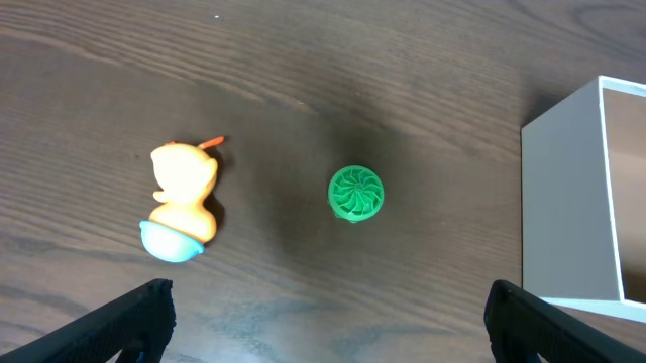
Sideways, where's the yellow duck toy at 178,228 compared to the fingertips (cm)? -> left: 11.7 cm
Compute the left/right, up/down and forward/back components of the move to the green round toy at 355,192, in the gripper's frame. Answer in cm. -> right: 2.8 cm / down: 6.7 cm / forward: 19.4 cm
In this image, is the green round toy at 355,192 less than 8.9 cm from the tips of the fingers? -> no
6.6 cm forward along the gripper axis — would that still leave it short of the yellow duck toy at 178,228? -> yes
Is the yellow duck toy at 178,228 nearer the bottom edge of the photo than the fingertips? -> no
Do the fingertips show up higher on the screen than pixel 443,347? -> yes
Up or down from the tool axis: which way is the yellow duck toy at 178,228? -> down
